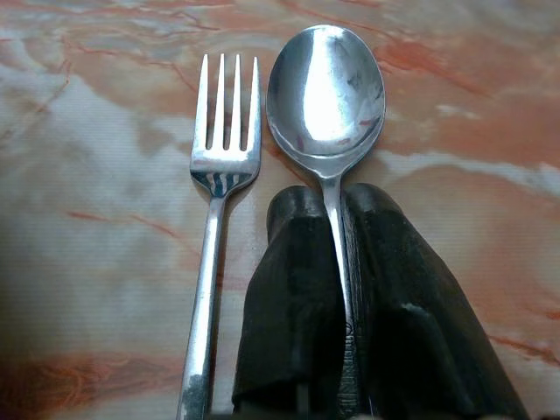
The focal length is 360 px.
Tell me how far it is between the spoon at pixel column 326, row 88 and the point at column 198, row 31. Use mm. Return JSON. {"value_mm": 84}
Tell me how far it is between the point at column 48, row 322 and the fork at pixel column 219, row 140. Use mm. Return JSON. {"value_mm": 75}
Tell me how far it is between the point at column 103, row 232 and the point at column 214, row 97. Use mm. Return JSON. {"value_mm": 69}
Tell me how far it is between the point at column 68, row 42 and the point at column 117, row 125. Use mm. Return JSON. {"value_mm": 63}
